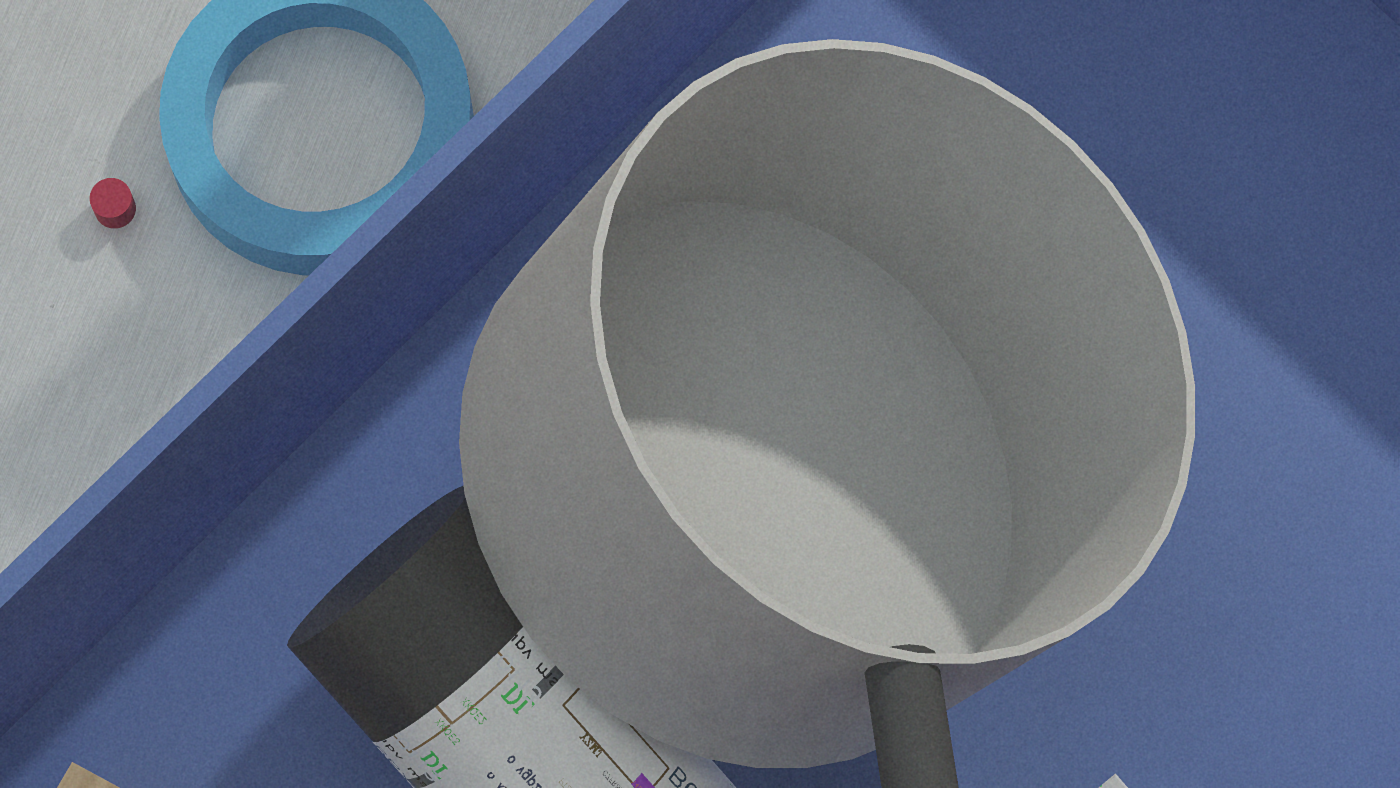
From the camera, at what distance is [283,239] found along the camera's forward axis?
1.565m

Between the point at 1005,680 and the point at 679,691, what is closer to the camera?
the point at 679,691

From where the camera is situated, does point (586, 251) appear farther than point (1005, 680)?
No

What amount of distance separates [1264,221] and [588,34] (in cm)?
26.0

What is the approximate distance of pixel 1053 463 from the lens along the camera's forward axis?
1.470m

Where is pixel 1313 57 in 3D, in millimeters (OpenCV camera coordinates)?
(215, -118, 1601)

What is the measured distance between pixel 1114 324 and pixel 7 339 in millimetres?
397

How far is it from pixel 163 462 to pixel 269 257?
0.138 metres

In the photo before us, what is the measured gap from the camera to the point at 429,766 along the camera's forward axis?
1417mm

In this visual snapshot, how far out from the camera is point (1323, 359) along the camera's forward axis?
1.572m

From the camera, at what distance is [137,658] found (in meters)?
1.548

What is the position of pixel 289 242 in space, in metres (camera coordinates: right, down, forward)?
(-0.140, -0.052, 1.565)

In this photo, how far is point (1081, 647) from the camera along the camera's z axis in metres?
1.546

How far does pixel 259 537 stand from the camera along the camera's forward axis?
155.9 cm

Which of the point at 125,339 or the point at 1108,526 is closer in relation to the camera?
the point at 1108,526

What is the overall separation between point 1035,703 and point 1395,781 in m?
0.123

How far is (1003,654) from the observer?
1.338m
